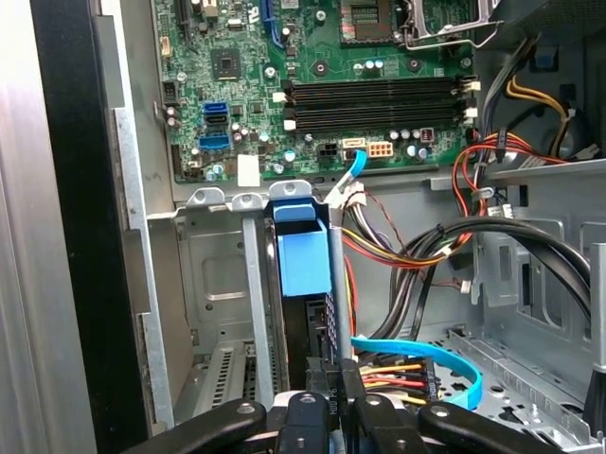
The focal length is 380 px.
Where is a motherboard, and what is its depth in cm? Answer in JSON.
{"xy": [280, 87], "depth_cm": 29.3}
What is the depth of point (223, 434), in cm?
9.5
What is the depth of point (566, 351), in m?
0.239
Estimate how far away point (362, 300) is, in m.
0.332
